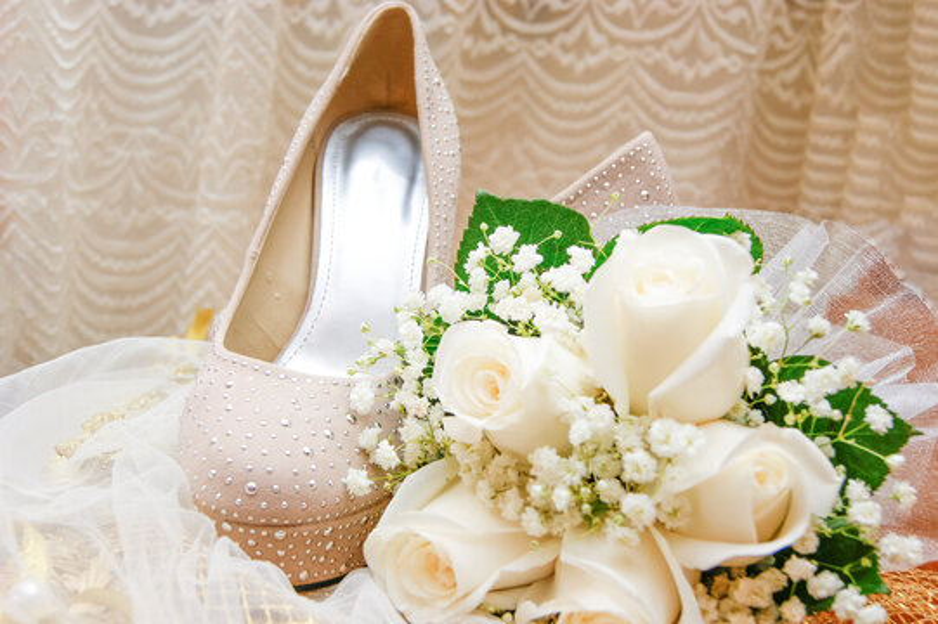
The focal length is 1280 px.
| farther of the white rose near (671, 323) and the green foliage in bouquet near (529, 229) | the green foliage in bouquet |
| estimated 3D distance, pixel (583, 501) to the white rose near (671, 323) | 2.4 in |
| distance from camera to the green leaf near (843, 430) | 15.4 in |
